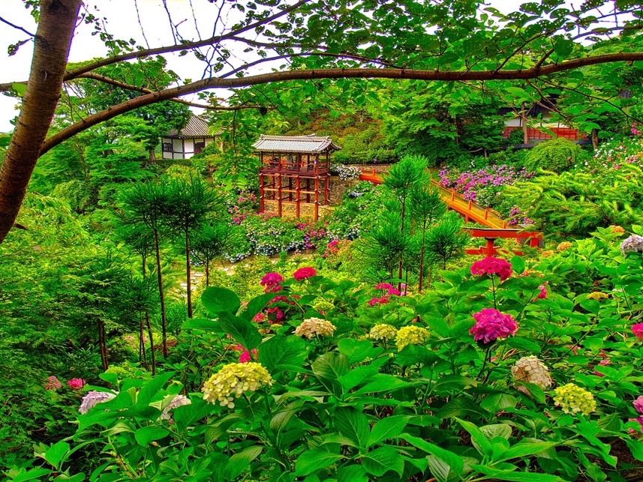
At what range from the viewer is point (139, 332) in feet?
7.80

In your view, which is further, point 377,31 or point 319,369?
point 377,31

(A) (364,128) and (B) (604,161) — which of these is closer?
(B) (604,161)

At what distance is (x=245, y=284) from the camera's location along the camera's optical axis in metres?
3.16

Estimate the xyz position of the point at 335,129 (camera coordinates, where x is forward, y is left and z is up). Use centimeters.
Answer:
(1865, -63, 505)

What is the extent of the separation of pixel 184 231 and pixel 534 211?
11.6 feet

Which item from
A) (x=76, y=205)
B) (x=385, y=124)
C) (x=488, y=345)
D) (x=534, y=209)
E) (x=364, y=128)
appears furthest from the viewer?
(x=364, y=128)

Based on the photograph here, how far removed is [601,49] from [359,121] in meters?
17.9

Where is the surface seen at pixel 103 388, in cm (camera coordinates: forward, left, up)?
(71, 38, -26)

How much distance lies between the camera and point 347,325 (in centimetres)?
89

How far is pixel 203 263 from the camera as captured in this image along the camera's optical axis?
252cm

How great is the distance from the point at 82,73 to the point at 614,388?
5.00 ft

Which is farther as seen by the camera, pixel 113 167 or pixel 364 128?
pixel 364 128

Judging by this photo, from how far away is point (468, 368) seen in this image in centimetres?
103

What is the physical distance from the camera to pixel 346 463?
540 mm

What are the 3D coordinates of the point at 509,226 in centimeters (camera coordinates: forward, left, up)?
(723, -324, 25)

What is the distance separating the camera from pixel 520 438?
78 centimetres

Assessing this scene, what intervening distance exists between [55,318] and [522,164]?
1180cm

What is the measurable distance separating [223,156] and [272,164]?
12.3 m

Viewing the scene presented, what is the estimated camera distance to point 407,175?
2.75 m

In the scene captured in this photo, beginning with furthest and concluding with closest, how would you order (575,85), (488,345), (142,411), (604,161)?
1. (604,161)
2. (575,85)
3. (488,345)
4. (142,411)

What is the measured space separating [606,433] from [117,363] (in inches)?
101

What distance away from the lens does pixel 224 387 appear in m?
0.51
